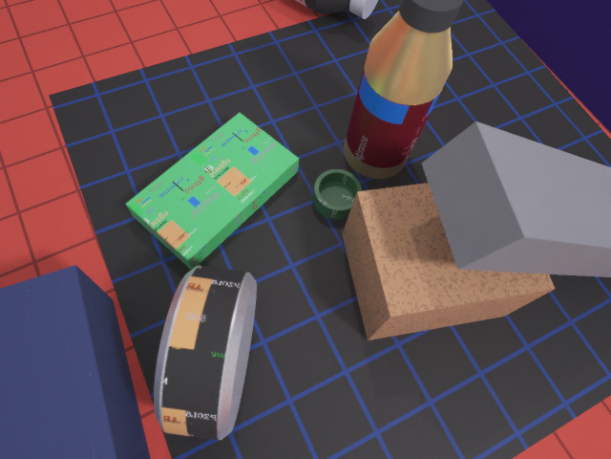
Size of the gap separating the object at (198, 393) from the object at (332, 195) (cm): 8 centimetres
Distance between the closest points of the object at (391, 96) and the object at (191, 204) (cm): 4 centimetres
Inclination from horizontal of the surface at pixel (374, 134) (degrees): 90 deg
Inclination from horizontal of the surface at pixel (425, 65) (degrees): 66 deg
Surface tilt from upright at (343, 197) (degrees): 90 deg
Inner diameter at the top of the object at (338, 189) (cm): 3 centimetres
